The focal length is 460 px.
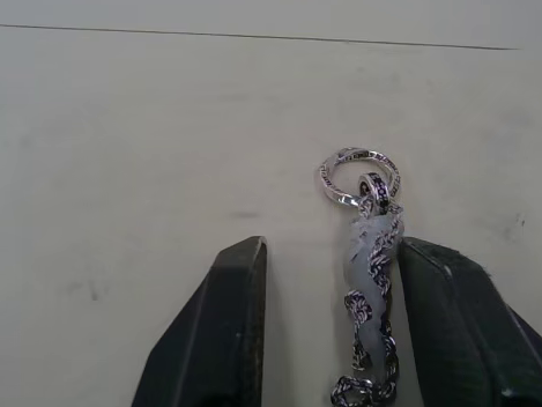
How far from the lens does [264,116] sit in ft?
0.461

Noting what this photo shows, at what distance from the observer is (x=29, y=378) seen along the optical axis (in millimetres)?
94

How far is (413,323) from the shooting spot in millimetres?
89

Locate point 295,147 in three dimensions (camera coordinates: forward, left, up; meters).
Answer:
(0.132, -0.007, 0.016)

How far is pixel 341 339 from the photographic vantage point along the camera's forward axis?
0.314 feet

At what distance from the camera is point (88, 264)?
0.363 ft

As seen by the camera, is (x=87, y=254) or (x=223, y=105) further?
(x=223, y=105)

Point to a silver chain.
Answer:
(370, 283)

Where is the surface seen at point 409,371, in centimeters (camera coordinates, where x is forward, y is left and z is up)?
(9.1, -2.8, -3.4)

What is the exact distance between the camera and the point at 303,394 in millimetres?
90

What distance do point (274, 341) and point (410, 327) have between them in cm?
2.8

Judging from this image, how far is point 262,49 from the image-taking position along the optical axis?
6.42 inches

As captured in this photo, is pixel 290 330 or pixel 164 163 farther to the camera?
pixel 164 163

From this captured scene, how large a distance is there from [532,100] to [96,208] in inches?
5.34

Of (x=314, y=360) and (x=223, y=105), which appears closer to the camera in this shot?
(x=314, y=360)

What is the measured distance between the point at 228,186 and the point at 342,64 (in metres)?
0.065

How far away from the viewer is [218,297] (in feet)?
0.234

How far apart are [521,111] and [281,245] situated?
0.294ft
